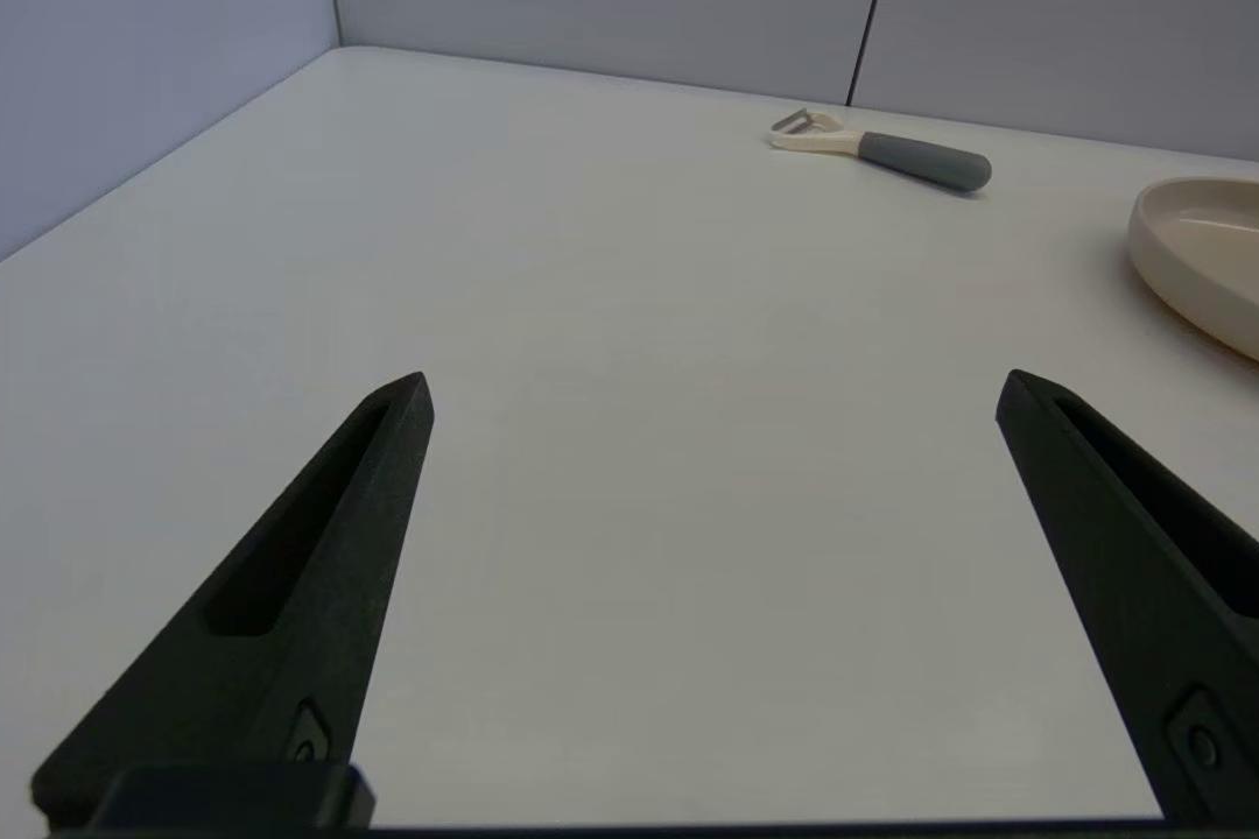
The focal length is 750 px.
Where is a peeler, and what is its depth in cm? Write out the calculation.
Pixel: (804, 132)
Endpoints: (775, 123), (990, 176)
Span in the image = √((990 − 775)² + (176 − 123)²) = 221 px
True span ≈ 15.0 cm
Distance = focal length × true span / span in the image = 750 × 15.0 / 221 = 50.9 cm
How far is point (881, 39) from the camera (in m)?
0.568
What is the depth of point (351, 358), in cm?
29.3
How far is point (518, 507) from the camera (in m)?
0.243
